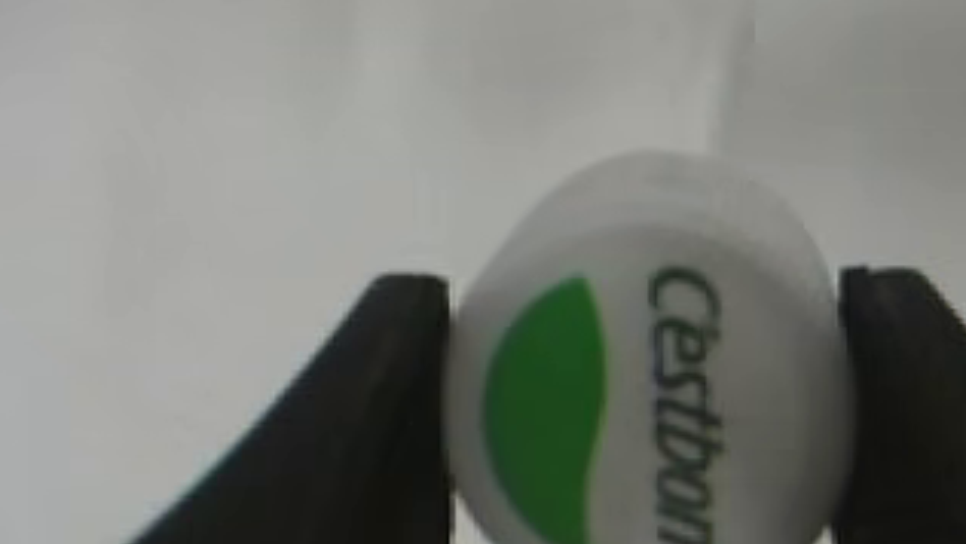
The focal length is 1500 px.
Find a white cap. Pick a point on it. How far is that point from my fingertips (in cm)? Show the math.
Where the fingertips would meet: at (649, 390), depth ≈ 12.1 cm
White cap: at (655, 432), depth ≈ 10.0 cm
Forward = object depth − fingertip depth = 10.0 − 12.1 = -2.1 cm
Right of the fingertips ≈ 0.1 cm
Down from the fingertips ≈ -0.2 cm
Total distance = √(forward² + right² + down²) = √((-2.1)² + 0.1² + (-0.2)²) = 2.1 cm
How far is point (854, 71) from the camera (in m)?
0.142
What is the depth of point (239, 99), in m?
0.147
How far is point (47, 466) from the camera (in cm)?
15.4
